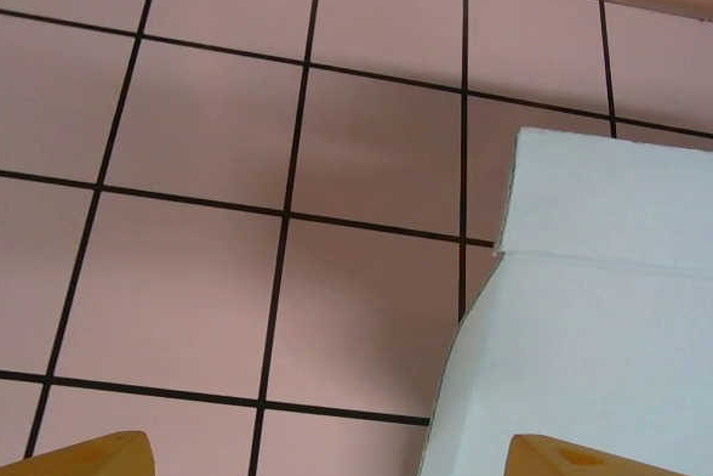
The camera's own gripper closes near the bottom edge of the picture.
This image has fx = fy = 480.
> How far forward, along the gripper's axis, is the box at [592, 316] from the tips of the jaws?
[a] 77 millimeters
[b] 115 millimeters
[a]
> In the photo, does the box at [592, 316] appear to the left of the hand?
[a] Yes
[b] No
[b]
